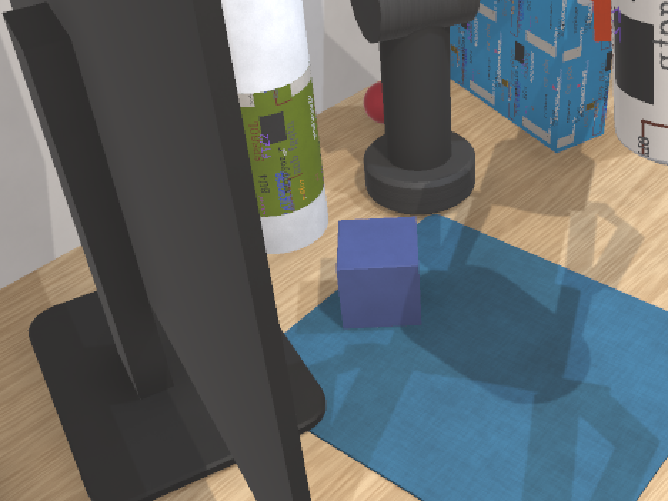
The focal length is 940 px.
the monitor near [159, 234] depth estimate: 0.49 m
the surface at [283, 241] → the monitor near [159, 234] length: 0.32 m
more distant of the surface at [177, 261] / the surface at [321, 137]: the surface at [321, 137]
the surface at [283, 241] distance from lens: 0.81 m
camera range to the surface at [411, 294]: 0.71 m
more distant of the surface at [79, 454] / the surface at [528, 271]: the surface at [528, 271]
